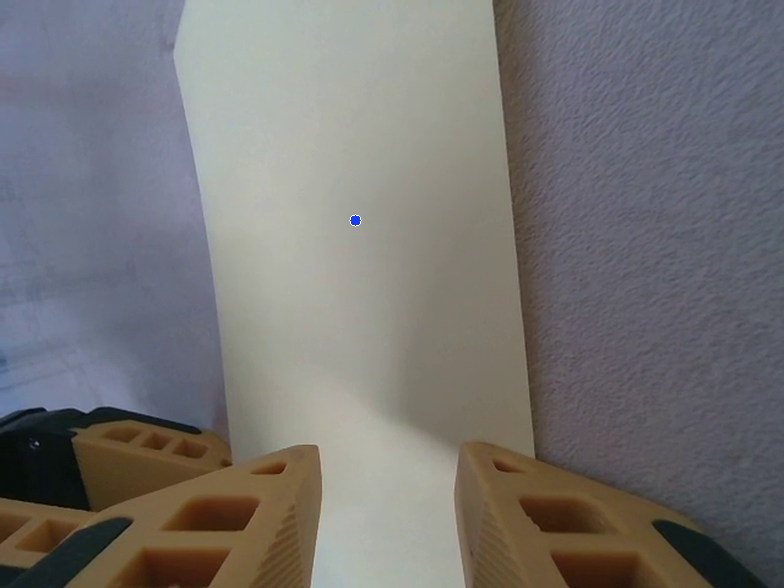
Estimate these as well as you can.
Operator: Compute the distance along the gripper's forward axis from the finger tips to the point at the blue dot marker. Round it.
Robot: 1 in.
